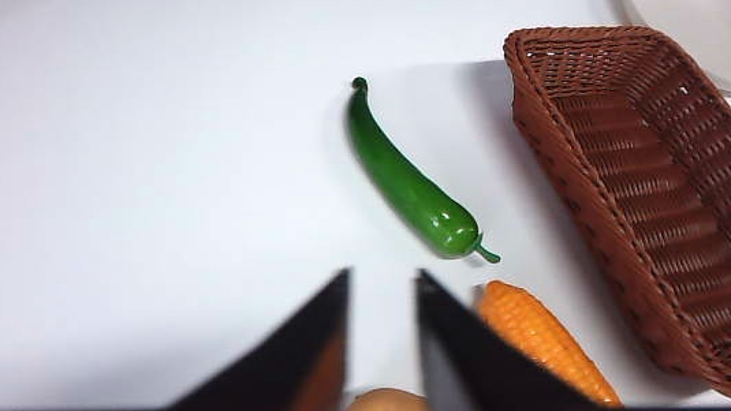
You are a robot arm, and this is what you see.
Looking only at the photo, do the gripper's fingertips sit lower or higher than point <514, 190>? lower
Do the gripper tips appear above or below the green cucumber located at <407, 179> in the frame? below
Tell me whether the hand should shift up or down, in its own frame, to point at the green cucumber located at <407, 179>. down
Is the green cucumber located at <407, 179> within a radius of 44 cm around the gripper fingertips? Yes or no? yes
